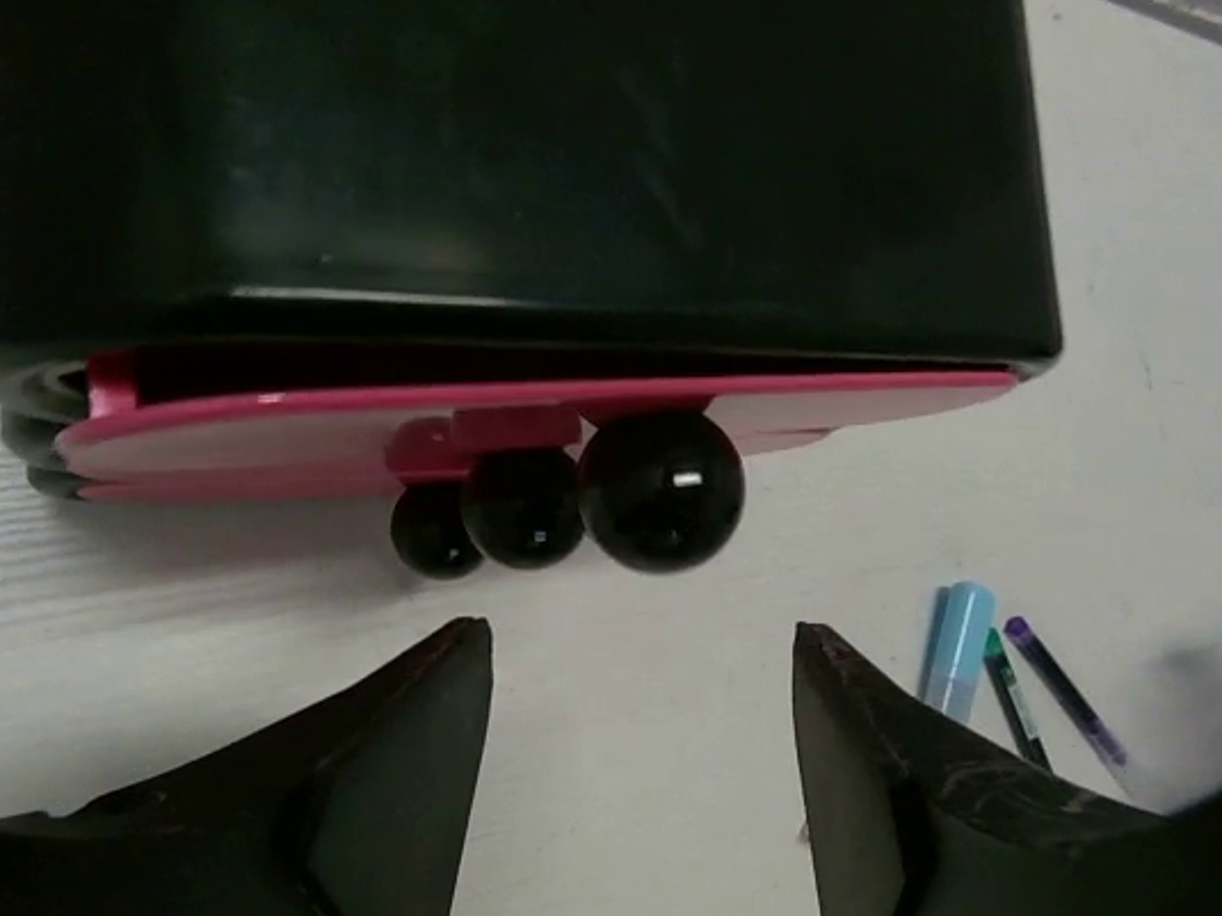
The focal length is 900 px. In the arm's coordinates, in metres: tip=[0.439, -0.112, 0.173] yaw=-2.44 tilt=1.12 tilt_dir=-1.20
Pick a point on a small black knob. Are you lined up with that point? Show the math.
Small black knob: at (658, 473)
Spot straight below the gripper: (376, 651)
Error right in the picture ≈ 0.001 m
Error up in the picture ≈ 0.028 m
Picture right, in the arm's axes = (cos(yaw), sin(yaw)) = (cos(-2.44), sin(-2.44)) = (-0.764, -0.645)
Picture up, in the arm's axes = (-sin(yaw), cos(yaw)) = (0.645, -0.764)
Move = error right × picture right + error up × picture up = 0.001 × (-0.764, -0.645) + 0.028 × (0.645, -0.764) = (0.017, -0.022) m
Target = tip + move = (0.439, -0.112) + (0.017, -0.022) = (0.456, -0.134) m
Distance to move = √(0.017² + (-0.022)²) = 0.028 m
Lined up (within 0.02 m)? 0.028 ≥ 0.02, so no
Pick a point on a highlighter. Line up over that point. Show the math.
Highlighter: at (969, 606)
Spot straight below the gripper: (376, 651)
Error right in the picture ≈ 0.258 m
Error up in the picture ≈ 0.022 m
Picture right, in the arm's axes = (cos(yaw), sin(yaw)) = (cos(-2.44), sin(-2.44)) = (-0.764, -0.645)
Picture up, in the arm's axes = (-sin(yaw), cos(yaw)) = (0.645, -0.764)
Move = error right × picture right + error up × picture up = 0.258 × (-0.764, -0.645) + 0.022 × (0.645, -0.764) = (-0.183, -0.183) m
Target = tip + move = (0.439, -0.112) + (-0.183, -0.183) = (0.256, -0.295) m
Distance to move = √((-0.183)² + (-0.183)²) = 0.259 m
Already lined up (within 0.02 m)? 0.259 ≥ 0.02, so no
